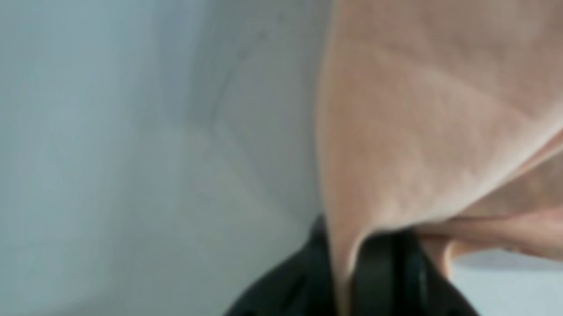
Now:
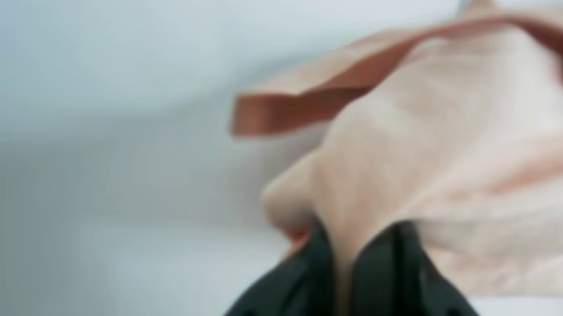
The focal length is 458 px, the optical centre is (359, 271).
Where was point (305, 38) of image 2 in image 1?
out of view
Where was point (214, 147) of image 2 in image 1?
out of view
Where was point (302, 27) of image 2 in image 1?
out of view
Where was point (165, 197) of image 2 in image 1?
out of view
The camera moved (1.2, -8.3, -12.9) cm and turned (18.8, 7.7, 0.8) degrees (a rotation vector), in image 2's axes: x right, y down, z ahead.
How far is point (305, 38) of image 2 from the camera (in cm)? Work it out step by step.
Match in image 1: out of view, so can't triangulate
Estimated depth ≈ 28.0 cm
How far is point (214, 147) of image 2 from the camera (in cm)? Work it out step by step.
Match in image 1: out of view, so can't triangulate
Estimated depth ≈ 25.6 cm
